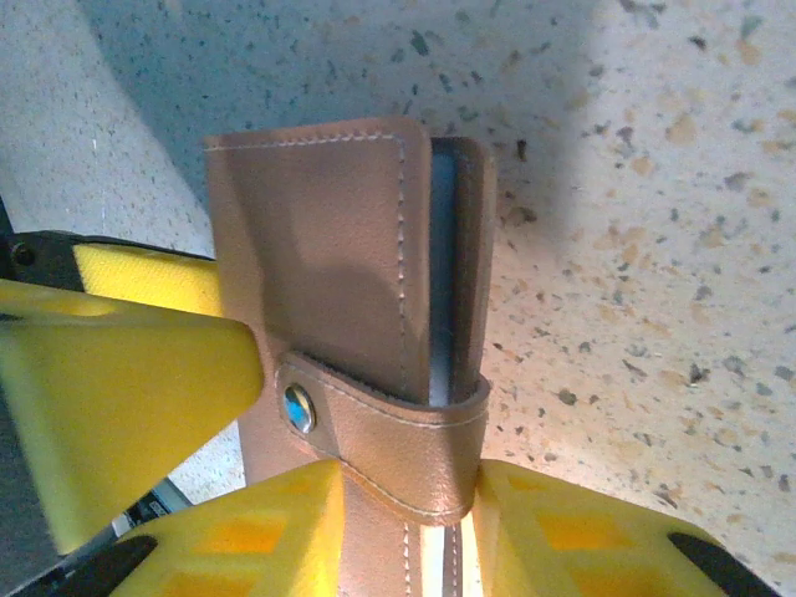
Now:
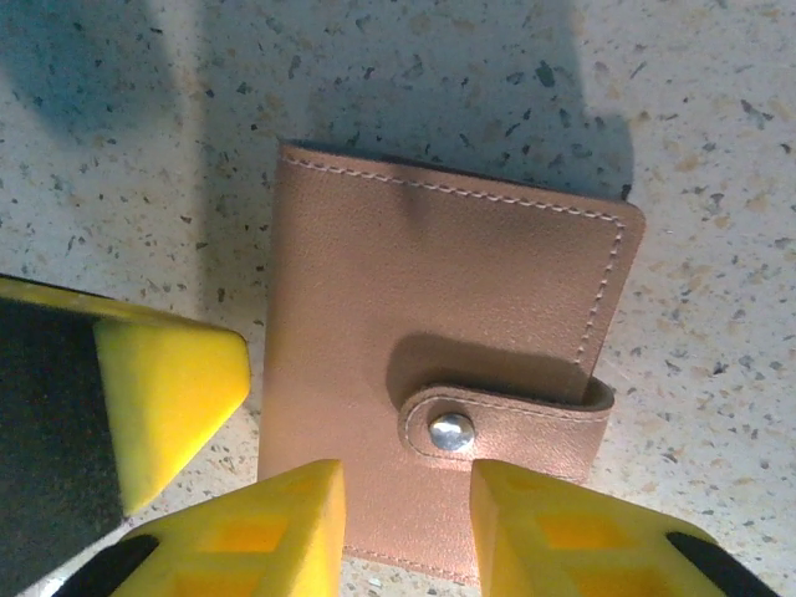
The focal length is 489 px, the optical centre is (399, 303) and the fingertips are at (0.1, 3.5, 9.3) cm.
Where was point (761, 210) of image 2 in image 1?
[690, 139]
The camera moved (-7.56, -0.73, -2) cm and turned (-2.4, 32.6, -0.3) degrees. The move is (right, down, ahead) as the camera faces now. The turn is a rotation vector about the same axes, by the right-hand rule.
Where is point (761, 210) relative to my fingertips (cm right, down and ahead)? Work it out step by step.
Match in image 1: (690, 139)
Lens distortion: small
Corrected for the turn = (690, 139) rotated by (2.4, -32.6, 0.3) degrees = (386, 141)
Disparity in x = 386 - 761 = -375 px
Pixels from centre = 386 - 399 = -13 px
Depth = (focal length * move right - pixels from centre * move ahead) / disparity = (489 * (-7.56) - (-13) * (-2)) / (-375) = (-3696.84 - 26) / (-375) = -3722.84 / (-375) = 9.9 cm
Right of the camera = (x - centre x) * depth / focal length = (761 - 399) * 9.9 / 489 = 7.3 cm
Down from the camera = (y - centre y) * depth / focal length = (210 - 303) * 9.9 / 489 = -1.9 cm
Offset = (right, down, depth) - fingertips = (7.3, -1.9, 9.9) - (0.1, 3.5, 9.3) = (7.2, -5.4, 0.6) cm
Between the fingers? no
